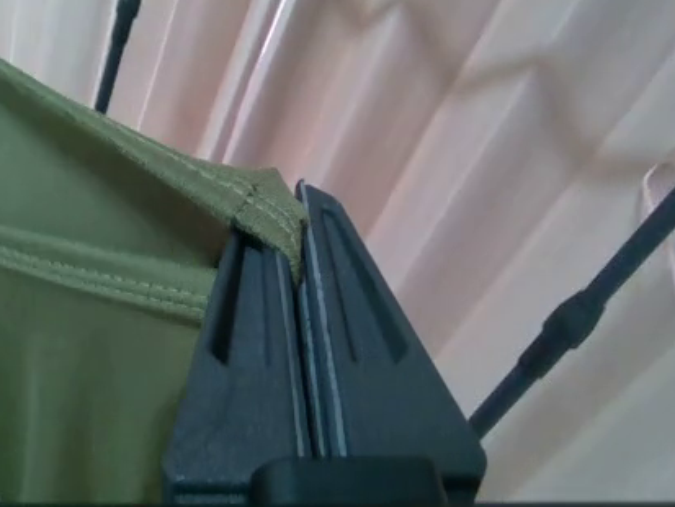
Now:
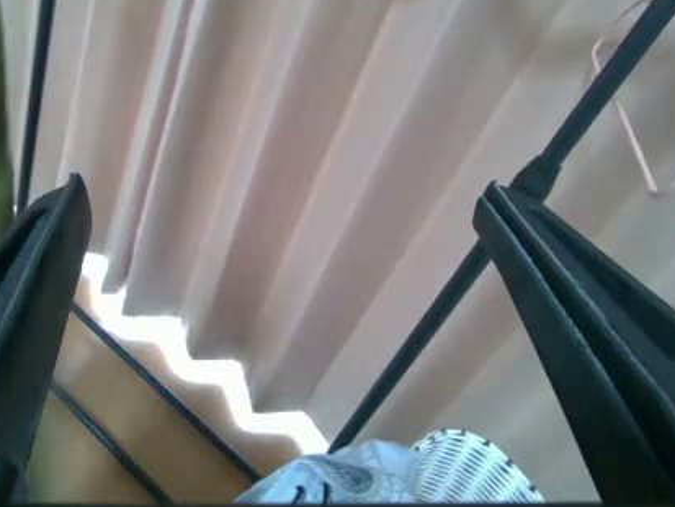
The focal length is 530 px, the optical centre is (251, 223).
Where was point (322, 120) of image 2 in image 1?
[362, 212]
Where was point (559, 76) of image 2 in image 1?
[610, 195]
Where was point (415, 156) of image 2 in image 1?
[455, 258]
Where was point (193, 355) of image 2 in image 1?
hidden
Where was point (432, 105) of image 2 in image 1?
[475, 210]
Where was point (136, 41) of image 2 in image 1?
[187, 118]
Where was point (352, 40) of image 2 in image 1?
[397, 138]
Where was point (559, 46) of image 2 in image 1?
[611, 166]
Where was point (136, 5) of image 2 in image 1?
[190, 85]
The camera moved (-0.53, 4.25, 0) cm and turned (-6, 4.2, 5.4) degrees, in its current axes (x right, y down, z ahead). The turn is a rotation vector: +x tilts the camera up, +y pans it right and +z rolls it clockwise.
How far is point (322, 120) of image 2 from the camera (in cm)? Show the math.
Match in image 1: (362, 212)
Lens distortion: small
Corrected for the turn = (362, 212) rotated by (6, -4.2, -5.4) degrees = (319, 148)
Disparity in y = 148 − 120 = 28 px
Pixels from centre = 148 − 223 = -75 px
Depth = (focal length × move down − pixels from centre × move ahead) / disparity = (530 × 4.25 − (-75) × 0) / 28 = (2252.5 − 0) / 28 = 2252.5 / 28 = 80.4 cm
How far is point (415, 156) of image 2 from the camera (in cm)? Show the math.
Match in image 1: (455, 258)
Lens distortion: small
Corrected for the turn = (455, 258) rotated by (6, -4.2, -5.4) degrees = (411, 185)
Disparity in y = 185 − 156 = 29 px
Pixels from centre = 185 − 223 = -38 px
Depth = (focal length × move down − pixels from centre × move ahead) / disparity = (530 × 4.25 − (-38) × 0) / 29 = (2252.5 − 0) / 29 = 2252.5 / 29 = 77.7 cm
